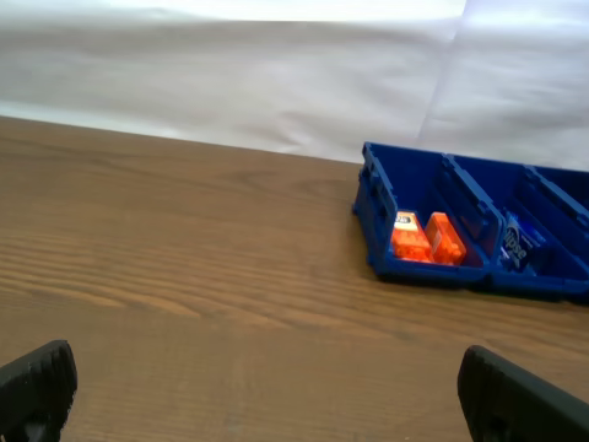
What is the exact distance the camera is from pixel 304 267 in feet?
1.27

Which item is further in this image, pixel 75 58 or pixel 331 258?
pixel 75 58

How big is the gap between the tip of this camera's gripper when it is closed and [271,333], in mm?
224

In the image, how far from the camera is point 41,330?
0.907 ft

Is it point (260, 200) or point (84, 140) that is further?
point (84, 140)

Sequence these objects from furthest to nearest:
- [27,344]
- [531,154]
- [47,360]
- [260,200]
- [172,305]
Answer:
[531,154]
[260,200]
[172,305]
[27,344]
[47,360]

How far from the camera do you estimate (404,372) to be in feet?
1.00

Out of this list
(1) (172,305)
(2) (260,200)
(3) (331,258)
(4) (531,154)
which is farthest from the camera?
(4) (531,154)

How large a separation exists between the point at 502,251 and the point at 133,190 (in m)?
0.42

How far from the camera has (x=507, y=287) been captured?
15.36 inches

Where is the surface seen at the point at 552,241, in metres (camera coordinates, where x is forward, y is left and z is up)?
(0.426, -0.261, -0.021)

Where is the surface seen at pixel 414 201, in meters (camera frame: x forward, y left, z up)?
(0.497, -0.144, 0.023)

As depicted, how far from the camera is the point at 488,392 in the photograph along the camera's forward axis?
3.27 inches

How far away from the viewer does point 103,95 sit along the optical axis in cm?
54.9

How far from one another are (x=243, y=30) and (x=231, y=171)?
0.18 metres

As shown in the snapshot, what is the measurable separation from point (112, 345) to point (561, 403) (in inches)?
11.02

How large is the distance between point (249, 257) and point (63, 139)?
35.0 centimetres

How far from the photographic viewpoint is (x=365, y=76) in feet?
1.78

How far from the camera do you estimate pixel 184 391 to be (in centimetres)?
26.0

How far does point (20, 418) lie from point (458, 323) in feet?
1.15

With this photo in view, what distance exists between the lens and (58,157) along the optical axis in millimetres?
487

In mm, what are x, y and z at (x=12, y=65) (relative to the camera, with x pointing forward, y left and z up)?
(524, 398, 220)

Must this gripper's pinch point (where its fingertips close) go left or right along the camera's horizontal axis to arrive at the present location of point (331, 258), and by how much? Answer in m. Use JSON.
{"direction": "right", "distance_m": 0.045}

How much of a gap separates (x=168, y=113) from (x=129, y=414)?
1.428ft

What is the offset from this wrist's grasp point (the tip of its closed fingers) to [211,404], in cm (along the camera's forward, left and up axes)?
(16.0, 4.6, -8.5)

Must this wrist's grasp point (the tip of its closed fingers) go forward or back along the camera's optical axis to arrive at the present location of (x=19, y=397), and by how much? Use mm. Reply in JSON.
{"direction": "back", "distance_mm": 21}

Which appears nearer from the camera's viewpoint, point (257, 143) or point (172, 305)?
point (172, 305)
